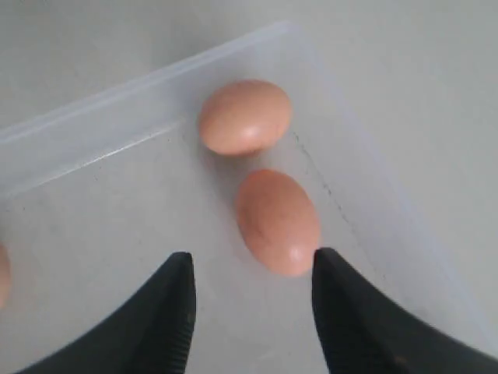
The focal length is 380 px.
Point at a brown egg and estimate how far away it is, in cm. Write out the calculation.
Pixel: (277, 218)
Edges: (259, 170), (298, 274)
Span in pixels = sqrt((298 - 259)**2 + (274 - 170)**2) = 111 px
Real span ~ 6.1 cm
Distance = focal length * real span / span in pixels = 380 * 6.1 / 111 = 20.9 cm
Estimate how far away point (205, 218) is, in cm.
23.8
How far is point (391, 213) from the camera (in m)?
0.258
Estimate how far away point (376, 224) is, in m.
0.253
